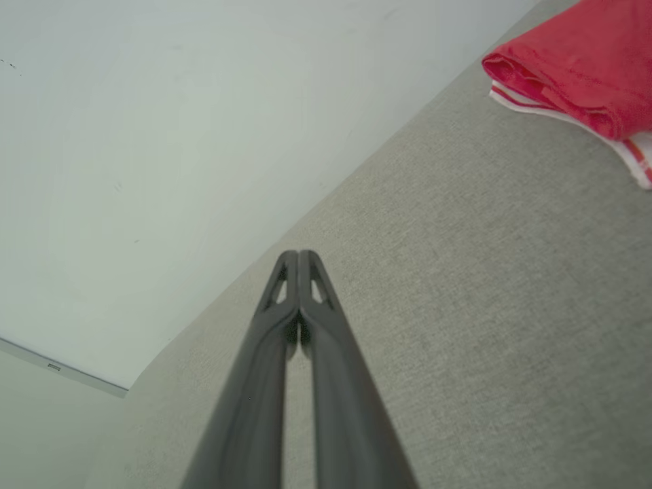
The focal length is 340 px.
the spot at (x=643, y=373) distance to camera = 0.133 m
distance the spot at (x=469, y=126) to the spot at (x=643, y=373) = 0.221 m
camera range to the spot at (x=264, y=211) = 0.679 m
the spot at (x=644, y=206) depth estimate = 0.163 m
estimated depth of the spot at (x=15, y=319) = 0.825 m
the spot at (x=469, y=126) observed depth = 0.294 m
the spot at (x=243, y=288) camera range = 0.479 m
